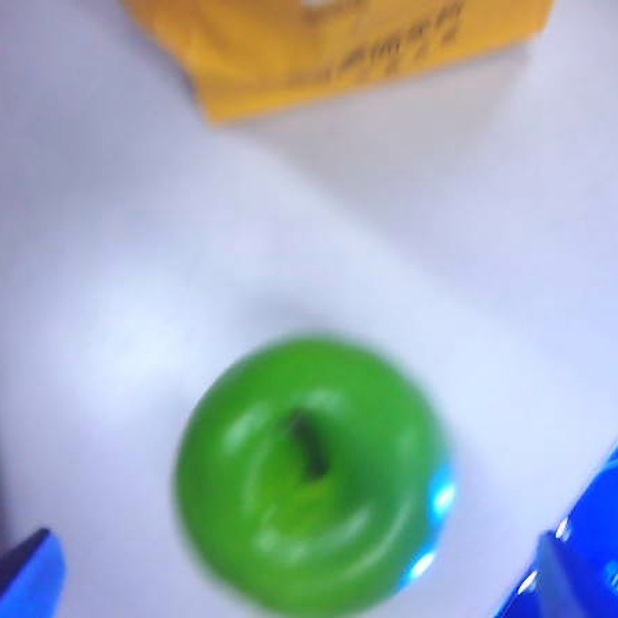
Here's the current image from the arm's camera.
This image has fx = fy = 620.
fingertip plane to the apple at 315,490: 5.5 cm.
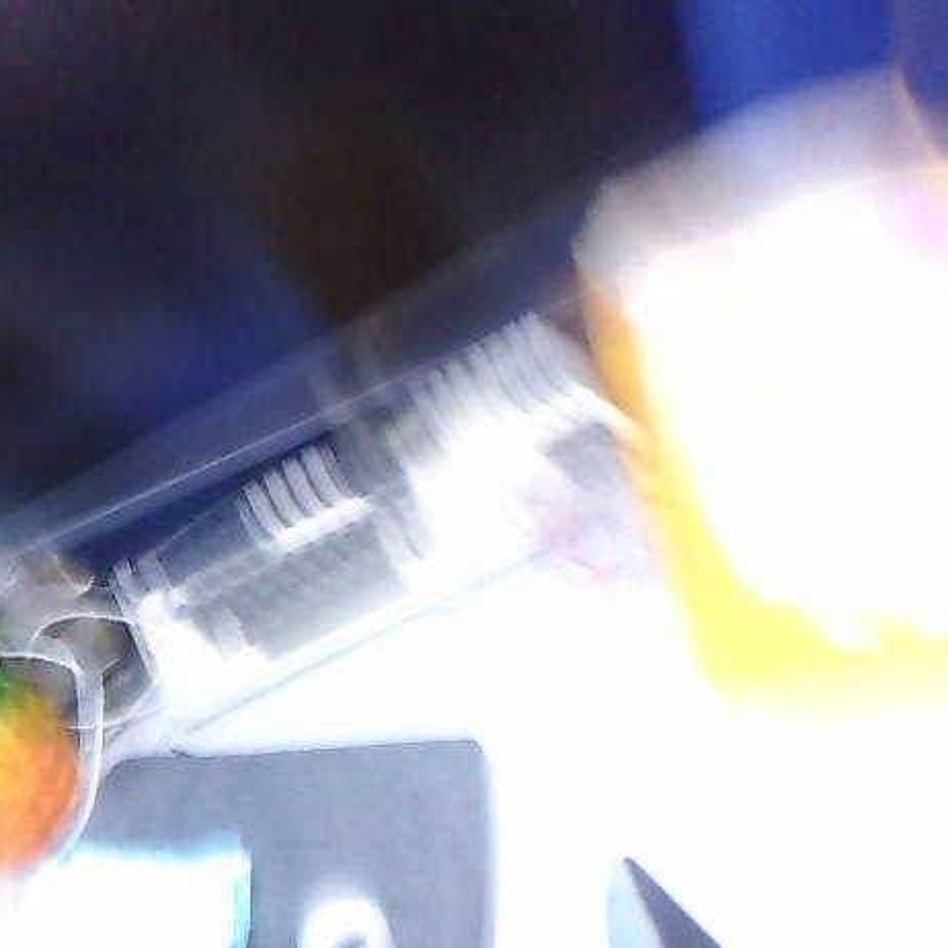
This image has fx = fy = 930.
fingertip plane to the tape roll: 23.2 cm.
